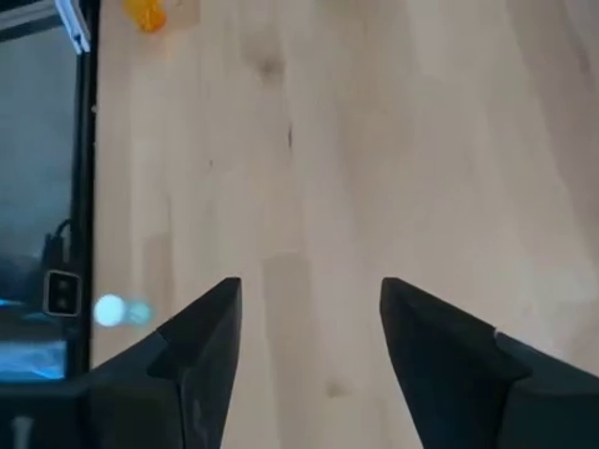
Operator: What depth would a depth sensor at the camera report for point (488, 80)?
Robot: 40.9 centimeters
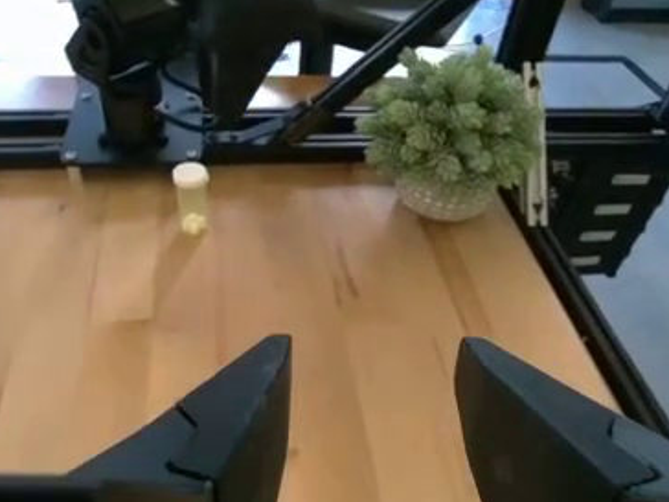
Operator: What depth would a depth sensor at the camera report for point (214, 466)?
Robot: 6.0 centimeters
